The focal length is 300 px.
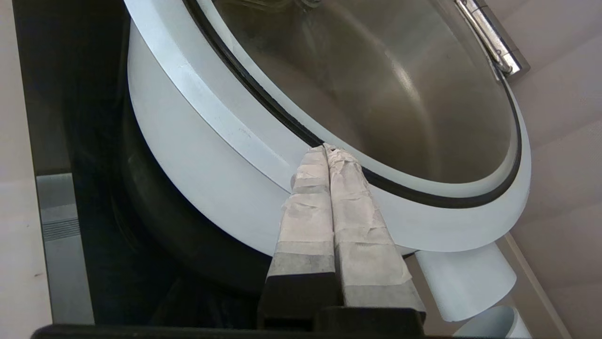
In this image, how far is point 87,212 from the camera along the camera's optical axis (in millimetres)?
185

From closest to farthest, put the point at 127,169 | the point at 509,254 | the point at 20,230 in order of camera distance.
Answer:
the point at 20,230, the point at 127,169, the point at 509,254

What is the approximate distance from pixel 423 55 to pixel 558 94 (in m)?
0.14

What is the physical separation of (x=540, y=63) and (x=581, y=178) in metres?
0.13

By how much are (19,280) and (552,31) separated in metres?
0.49

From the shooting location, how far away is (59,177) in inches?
7.29

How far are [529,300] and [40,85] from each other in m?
0.50

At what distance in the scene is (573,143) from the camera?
309mm

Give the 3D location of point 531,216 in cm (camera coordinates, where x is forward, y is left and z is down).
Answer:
(34.6, -26.5, 5.3)

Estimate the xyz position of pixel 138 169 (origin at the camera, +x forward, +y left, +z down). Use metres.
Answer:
(0.206, 0.112, -0.001)

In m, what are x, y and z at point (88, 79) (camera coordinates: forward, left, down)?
(0.222, 0.158, -0.068)

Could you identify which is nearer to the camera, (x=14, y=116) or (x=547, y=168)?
(x=14, y=116)

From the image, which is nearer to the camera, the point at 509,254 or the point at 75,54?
the point at 75,54

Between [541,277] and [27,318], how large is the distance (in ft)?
1.50

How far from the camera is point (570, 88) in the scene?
307mm

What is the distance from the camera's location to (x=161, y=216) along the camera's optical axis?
0.20m

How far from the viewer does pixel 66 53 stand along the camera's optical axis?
8.69 inches

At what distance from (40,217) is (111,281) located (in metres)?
0.05

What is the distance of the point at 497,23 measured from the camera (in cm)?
34.9

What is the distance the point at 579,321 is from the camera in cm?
32.0

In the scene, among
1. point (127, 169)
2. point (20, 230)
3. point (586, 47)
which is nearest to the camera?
point (20, 230)

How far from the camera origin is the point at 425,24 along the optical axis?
0.33 metres
